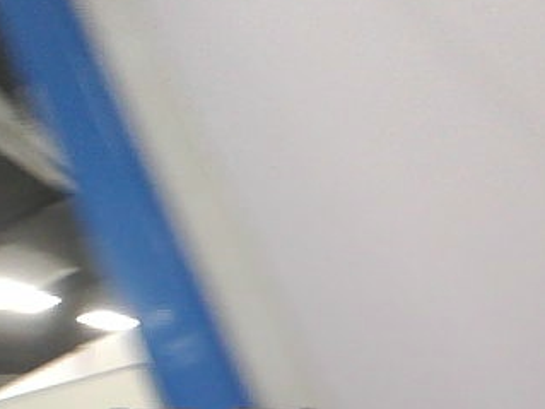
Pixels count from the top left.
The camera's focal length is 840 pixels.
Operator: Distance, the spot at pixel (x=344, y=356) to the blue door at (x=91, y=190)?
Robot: 202 mm.
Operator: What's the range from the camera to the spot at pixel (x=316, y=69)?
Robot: 596 mm.
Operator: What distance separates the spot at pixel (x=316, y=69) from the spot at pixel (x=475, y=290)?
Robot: 188 mm.
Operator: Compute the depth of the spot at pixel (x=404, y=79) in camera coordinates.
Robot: 568 mm.
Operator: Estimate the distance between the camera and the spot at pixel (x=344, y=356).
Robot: 551 mm.
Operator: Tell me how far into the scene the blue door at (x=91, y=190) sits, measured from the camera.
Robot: 568 mm.
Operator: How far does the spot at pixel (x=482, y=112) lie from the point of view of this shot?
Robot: 543 mm.
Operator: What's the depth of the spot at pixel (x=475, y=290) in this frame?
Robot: 521 mm.
